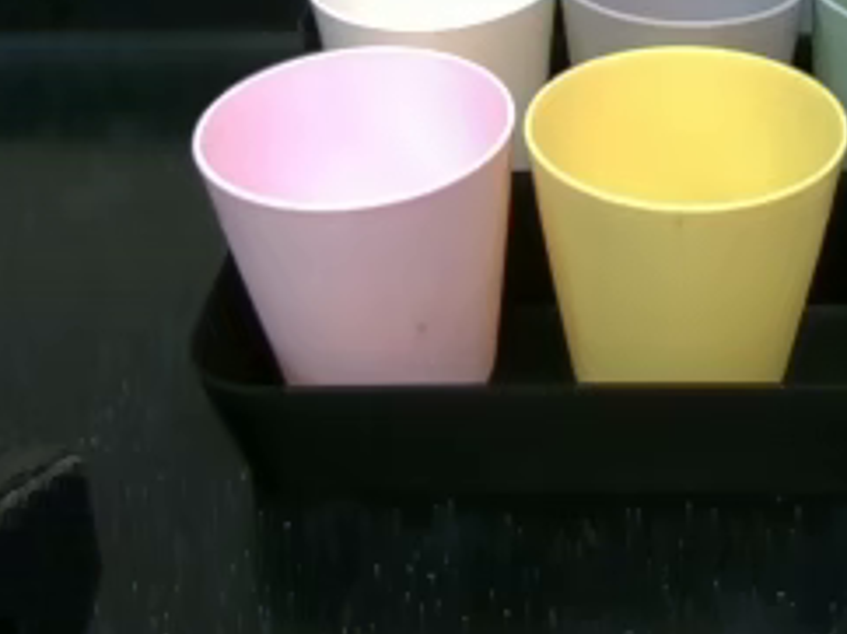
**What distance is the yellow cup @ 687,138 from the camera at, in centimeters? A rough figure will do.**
30 cm

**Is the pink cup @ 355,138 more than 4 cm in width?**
yep

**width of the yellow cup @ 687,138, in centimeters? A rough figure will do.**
6 cm

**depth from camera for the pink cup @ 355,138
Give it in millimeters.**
299 mm

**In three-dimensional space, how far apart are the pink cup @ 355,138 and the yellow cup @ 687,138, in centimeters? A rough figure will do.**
9 cm

